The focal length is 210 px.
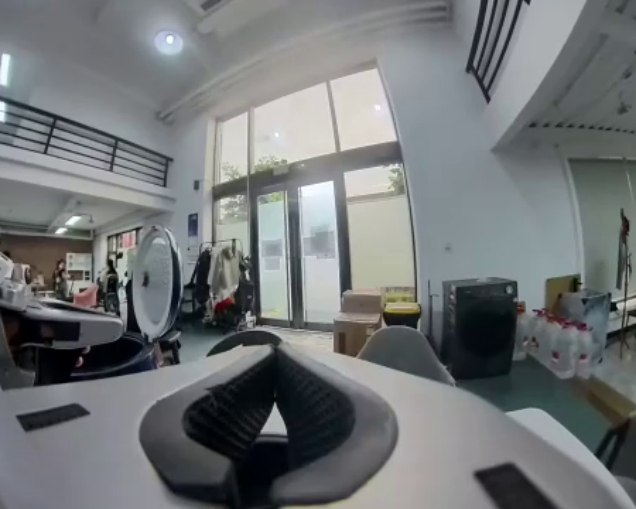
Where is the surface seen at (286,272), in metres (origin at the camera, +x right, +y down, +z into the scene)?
(-0.568, 0.325, 3.851)

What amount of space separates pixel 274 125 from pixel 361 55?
227.9 cm

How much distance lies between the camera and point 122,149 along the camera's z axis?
10.882 ft

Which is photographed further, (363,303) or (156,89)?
(156,89)

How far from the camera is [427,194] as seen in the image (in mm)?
2926

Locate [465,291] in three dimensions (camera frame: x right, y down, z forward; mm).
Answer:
(1372, 348, 1859)

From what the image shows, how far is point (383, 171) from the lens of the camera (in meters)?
3.39

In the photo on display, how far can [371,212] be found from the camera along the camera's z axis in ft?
11.30

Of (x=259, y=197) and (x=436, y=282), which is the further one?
(x=259, y=197)

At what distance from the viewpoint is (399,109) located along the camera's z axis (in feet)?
10.04

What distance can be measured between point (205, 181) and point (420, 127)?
437.6 cm

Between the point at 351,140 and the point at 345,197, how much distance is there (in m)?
1.06

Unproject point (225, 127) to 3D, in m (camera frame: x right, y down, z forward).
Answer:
(-2.258, -3.256, 4.605)

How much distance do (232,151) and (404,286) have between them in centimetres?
454.2

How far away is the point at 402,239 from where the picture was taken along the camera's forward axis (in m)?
3.28

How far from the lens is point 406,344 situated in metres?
1.01

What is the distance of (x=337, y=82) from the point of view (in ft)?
12.09

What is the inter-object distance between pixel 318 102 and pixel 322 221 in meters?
2.48

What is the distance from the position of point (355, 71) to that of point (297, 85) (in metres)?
1.27

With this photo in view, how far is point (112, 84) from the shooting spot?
2.79 m

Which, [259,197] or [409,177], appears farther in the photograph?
[259,197]
